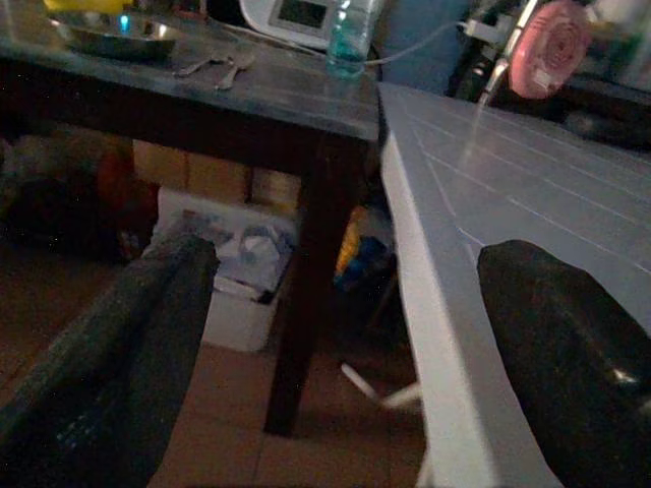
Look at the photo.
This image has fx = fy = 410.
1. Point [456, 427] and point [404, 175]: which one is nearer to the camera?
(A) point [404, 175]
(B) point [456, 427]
B
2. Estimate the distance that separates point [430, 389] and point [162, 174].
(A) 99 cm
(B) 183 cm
A
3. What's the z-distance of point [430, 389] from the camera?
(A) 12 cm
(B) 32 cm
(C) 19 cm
C
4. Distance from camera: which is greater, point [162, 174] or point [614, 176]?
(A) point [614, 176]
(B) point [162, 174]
B
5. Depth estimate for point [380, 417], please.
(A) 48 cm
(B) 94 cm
B
